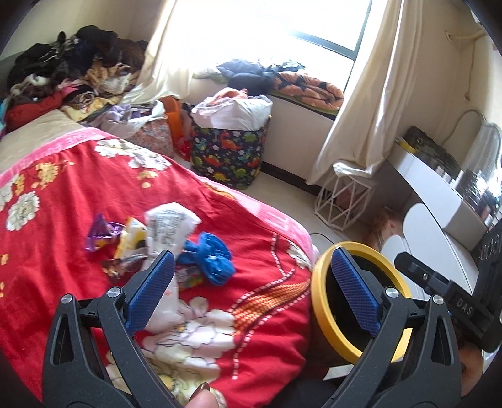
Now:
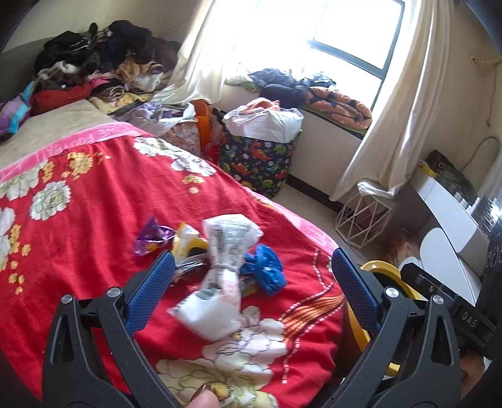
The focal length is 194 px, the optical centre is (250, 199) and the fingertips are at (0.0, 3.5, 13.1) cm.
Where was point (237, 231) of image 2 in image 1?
[171, 219]
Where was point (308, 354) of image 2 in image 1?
[263, 348]
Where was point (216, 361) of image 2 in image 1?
[156, 352]
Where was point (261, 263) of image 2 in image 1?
[204, 251]
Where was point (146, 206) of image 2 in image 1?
[102, 205]
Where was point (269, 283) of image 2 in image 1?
[212, 272]
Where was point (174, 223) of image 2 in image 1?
[125, 218]
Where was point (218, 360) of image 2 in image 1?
[158, 351]
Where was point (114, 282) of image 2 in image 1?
[70, 279]
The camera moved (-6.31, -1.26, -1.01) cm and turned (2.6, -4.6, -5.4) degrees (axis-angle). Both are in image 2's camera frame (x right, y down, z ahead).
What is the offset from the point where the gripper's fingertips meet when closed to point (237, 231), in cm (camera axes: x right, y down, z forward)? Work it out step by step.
Same point in image 1: (171, 219)
Lens distortion: too large to triangulate
Depth ≈ 23.0 cm
Right of the camera = (x - centre x) * depth / focal length = (237 - 250) * 23.0 / 194 = -1.5 cm
Down from the camera = (y - centre y) * depth / focal length = (231 - 199) * 23.0 / 194 = 3.8 cm
Offset = (right, down, depth) - fingertips = (-1.5, 3.8, 23.0) - (0.0, 3.5, 13.1) = (-1.5, 0.3, 9.9) cm
Between the fingers? no
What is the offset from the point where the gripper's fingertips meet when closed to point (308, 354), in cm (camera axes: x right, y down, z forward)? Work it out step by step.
Same point in image 1: (263, 348)
Lens distortion: too large to triangulate
Depth ≈ 18.2 cm
Right of the camera ≈ 7.6 cm
Down from the camera ≈ 20.1 cm
Offset = (right, down, depth) - fingertips = (7.6, 20.1, 18.2) - (0.0, 3.5, 13.1) = (7.6, 16.6, 5.1) cm
Between the fingers? no
